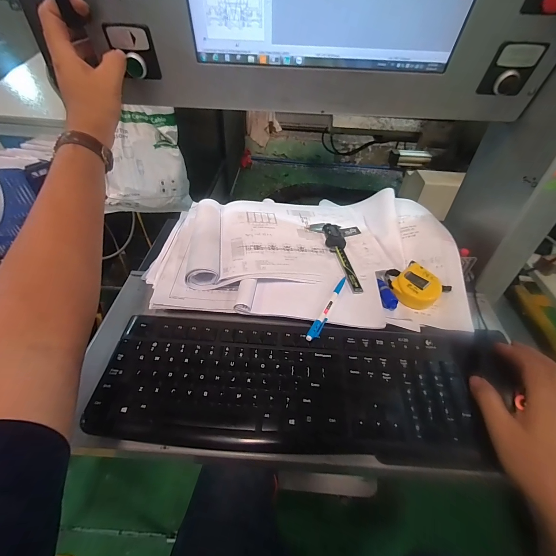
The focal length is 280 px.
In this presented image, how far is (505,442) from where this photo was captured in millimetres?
282

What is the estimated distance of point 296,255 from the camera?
0.466 metres

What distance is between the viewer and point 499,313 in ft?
3.991

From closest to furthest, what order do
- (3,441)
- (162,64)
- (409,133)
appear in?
(3,441) < (162,64) < (409,133)

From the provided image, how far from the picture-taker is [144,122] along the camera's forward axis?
2.093ft

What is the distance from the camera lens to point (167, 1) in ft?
1.106

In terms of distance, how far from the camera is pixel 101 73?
337 millimetres

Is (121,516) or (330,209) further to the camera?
(121,516)

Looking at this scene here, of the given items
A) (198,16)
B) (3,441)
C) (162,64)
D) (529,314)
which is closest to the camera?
(3,441)

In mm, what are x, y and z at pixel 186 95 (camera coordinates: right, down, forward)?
(-136, -271, 413)

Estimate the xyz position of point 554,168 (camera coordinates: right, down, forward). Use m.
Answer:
(0.369, -0.146, 0.371)

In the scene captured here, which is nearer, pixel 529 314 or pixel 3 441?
pixel 3 441

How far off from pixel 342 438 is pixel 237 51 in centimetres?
50.0

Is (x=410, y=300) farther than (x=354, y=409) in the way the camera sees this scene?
Yes

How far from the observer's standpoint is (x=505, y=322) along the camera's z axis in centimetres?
119.7

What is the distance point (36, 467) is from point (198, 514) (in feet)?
1.551

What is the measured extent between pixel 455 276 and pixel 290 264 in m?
0.268

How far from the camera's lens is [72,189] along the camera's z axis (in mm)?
310

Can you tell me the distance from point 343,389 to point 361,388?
21 millimetres

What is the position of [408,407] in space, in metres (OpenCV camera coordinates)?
(0.149, 0.147, 0.316)

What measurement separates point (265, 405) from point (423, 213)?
18.42 inches

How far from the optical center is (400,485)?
110.8cm

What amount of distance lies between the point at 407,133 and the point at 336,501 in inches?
91.76
